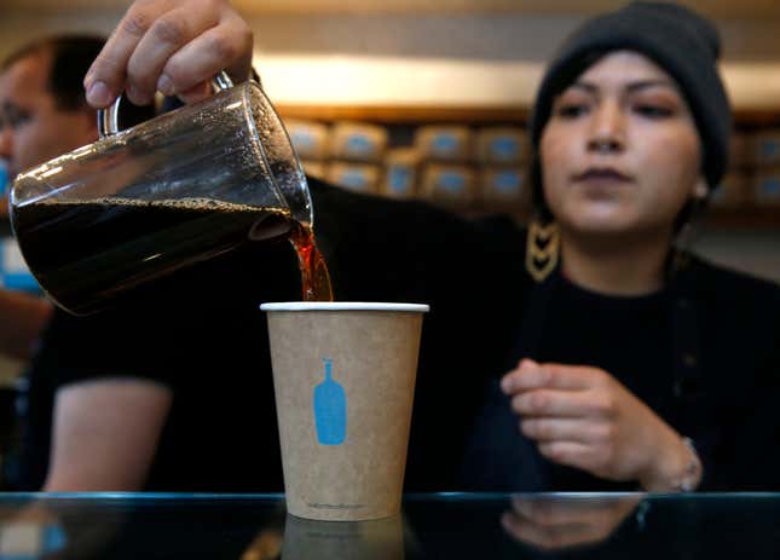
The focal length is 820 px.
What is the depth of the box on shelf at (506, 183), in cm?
239.1
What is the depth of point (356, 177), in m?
2.373
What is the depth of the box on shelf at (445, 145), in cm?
239.5
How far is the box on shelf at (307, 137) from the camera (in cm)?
240.4
